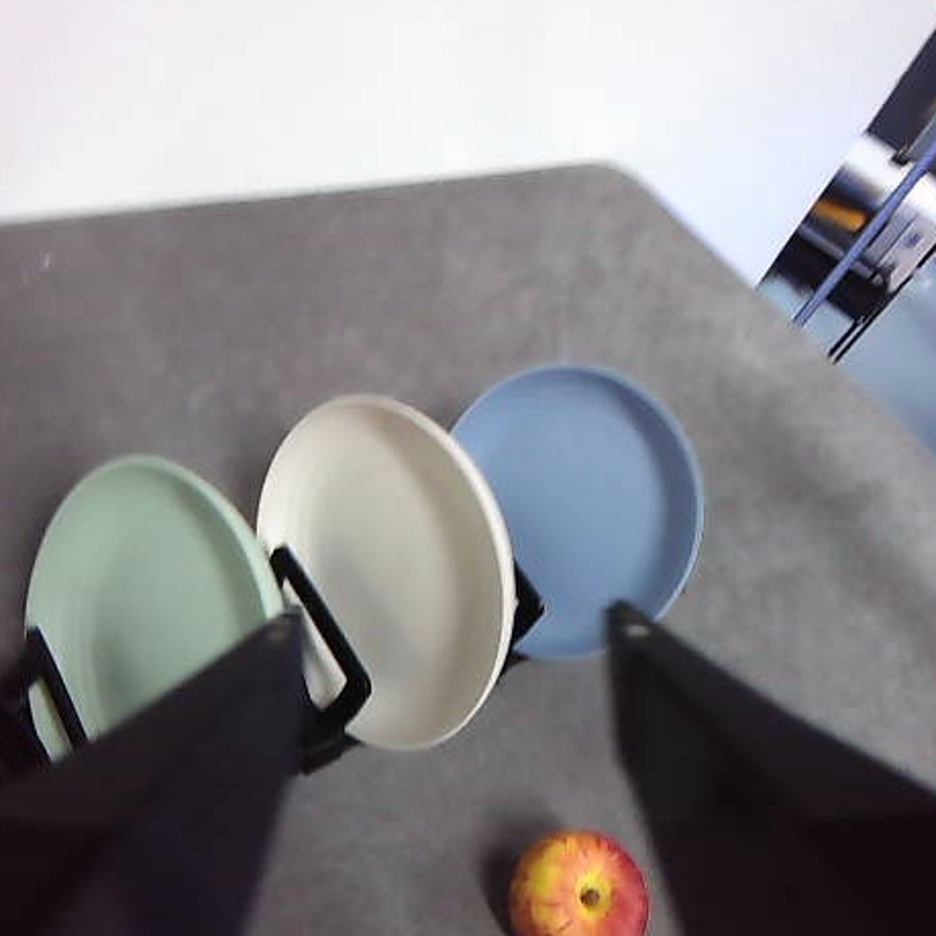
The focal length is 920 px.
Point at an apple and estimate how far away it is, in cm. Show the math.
Location: (576, 884)
Opposite edges: (512, 882), (643, 882)
Size in pixels = 643 - 512 = 131 px
Actual size ≈ 6.9 cm
Distance from the camera = focal length × actual size / size in pixels = 920 × 6.9 / 131 = 48.5 cm
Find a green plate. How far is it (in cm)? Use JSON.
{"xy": [149, 580], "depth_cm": 47.1}
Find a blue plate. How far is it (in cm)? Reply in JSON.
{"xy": [590, 468], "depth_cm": 61.9}
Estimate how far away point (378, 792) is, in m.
0.551
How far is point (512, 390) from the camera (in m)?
0.629
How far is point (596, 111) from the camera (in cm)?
107.2
